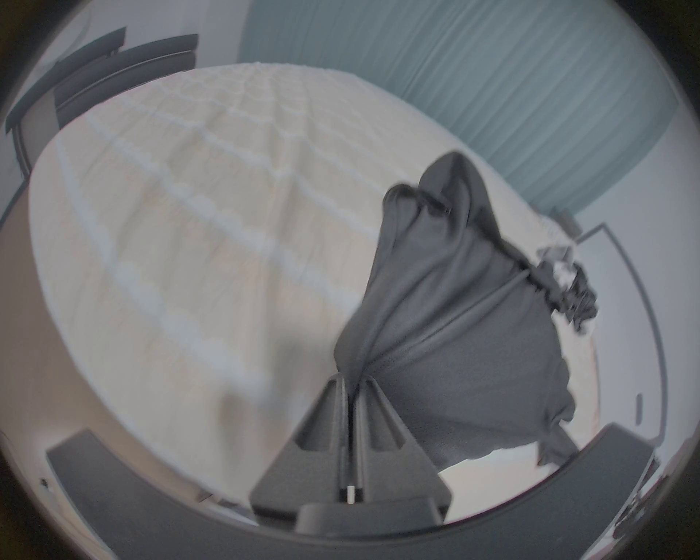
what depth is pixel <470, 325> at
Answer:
I'd say 15.6 centimeters.
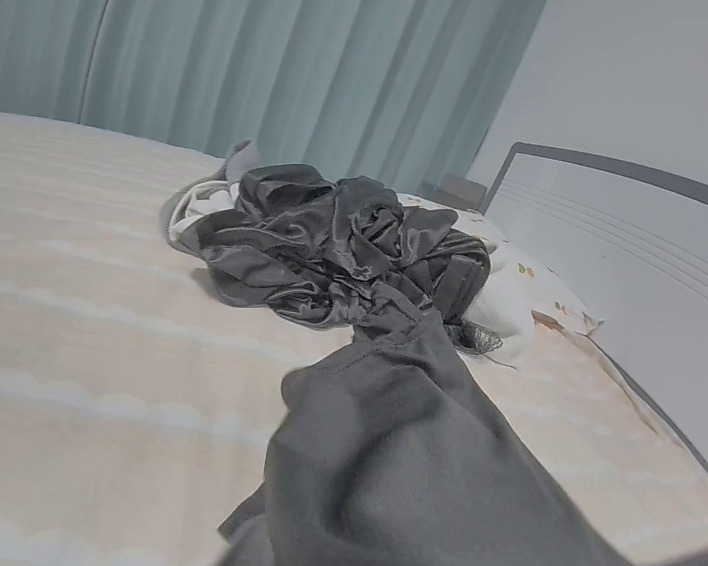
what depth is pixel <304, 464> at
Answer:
I'd say 12.2 centimeters.
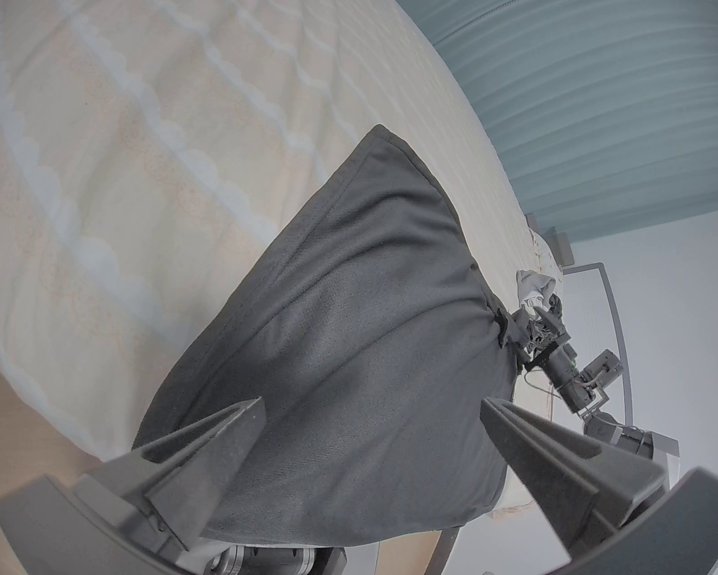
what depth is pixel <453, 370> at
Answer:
I'd say 25.7 centimeters.
